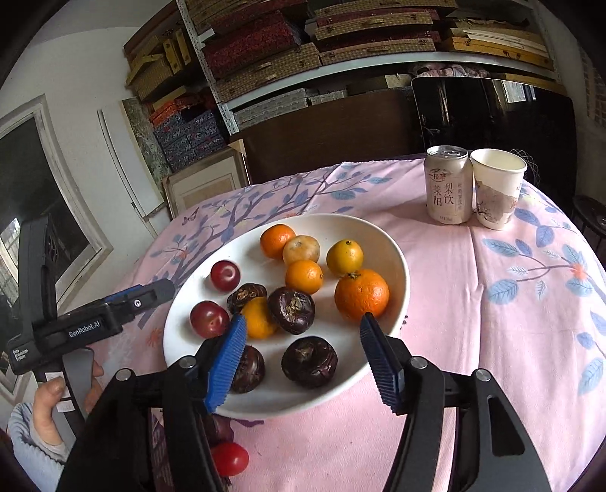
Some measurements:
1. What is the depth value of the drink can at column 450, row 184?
About 222 mm
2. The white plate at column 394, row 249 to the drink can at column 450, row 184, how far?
About 114 mm
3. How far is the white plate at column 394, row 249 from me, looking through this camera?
About 210 mm
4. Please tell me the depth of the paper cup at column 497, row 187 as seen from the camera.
About 180 mm
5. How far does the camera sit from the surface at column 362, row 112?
About 864 mm
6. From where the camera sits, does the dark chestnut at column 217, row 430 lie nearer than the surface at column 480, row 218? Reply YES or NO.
YES
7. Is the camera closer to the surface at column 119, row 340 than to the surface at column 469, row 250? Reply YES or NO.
NO
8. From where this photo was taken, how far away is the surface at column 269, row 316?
About 195 mm
